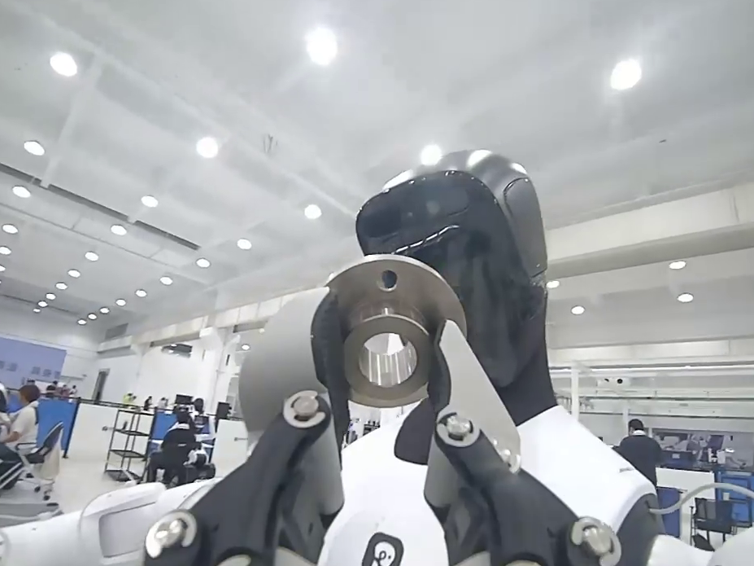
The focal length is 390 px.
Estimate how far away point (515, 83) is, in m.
4.906
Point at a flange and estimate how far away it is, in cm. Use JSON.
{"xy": [390, 304], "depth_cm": 13.4}
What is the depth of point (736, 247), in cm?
572.0
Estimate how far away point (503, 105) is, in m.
5.164
